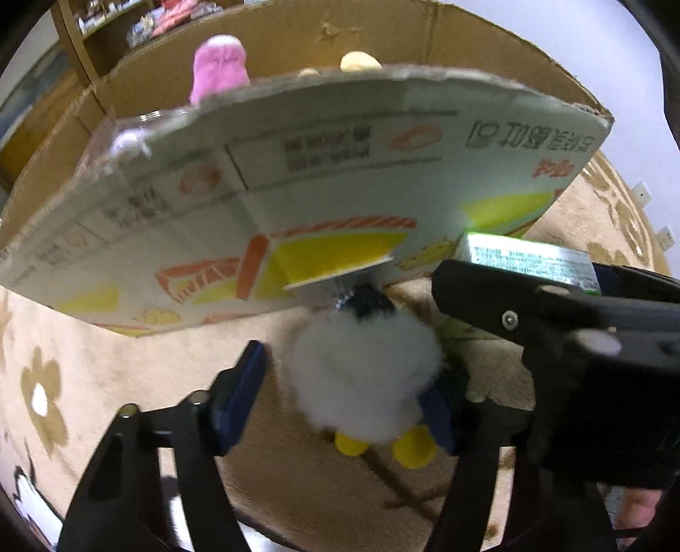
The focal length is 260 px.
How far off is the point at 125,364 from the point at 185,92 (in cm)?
17.5

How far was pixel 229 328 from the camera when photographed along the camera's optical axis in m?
0.123

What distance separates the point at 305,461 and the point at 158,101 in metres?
0.227

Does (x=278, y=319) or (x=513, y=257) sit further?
(x=278, y=319)

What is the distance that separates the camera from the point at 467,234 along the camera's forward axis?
78 mm

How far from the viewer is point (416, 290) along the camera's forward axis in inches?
4.73

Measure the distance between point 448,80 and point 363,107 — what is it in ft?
0.042

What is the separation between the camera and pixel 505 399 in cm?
10.5

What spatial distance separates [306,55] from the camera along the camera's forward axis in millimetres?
118

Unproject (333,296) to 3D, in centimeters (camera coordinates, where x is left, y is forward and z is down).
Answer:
(0.1, 11.1, 0.8)

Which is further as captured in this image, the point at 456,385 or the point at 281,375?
the point at 281,375

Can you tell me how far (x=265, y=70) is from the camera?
121 mm

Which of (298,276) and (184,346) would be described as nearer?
(298,276)

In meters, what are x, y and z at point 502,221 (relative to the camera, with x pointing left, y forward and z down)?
(-0.059, 0.078, -0.020)

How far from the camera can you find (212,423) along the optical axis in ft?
0.214

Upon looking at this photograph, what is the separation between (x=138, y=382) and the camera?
110mm

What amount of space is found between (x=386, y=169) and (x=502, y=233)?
0.234ft

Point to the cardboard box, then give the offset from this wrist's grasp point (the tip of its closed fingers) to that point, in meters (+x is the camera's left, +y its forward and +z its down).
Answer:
(298, 187), offset (0.007, -0.087, -0.051)
